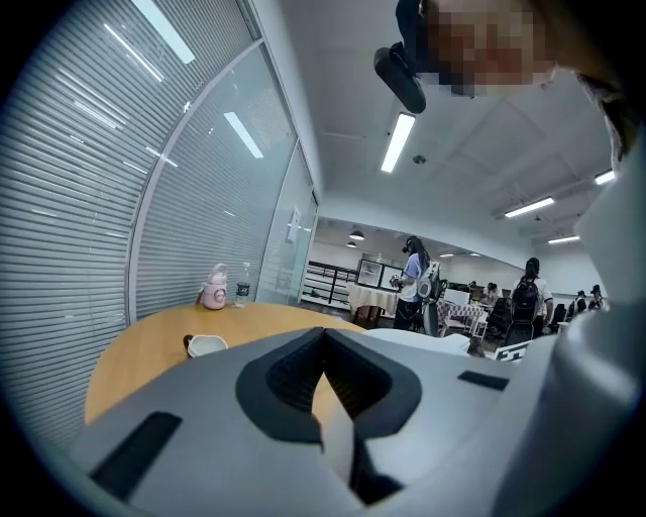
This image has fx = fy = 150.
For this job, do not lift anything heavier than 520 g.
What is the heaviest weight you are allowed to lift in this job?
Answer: 520 g
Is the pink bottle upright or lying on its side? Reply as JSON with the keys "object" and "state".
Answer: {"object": "pink bottle", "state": "upright"}
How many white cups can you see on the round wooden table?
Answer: One
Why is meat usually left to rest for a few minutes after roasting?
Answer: So it keeps its juices
So how far is point column 257, row 163 from point column 384, row 164? In meters, please.
Answer: 2.15m
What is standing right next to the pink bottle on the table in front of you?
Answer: A clear bottle
More than 1m between the camera and the pink bottle at pixel column 214, row 289?
Answer: no
